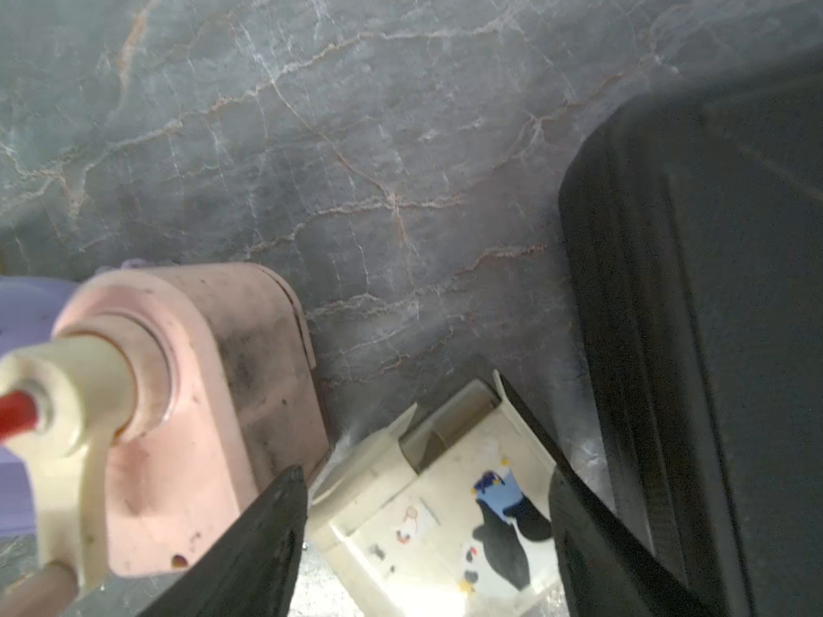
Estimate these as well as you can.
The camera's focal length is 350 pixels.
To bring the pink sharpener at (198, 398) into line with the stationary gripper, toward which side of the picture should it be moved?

right

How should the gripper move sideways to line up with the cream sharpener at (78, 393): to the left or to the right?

left

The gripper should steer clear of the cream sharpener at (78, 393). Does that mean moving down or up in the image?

down

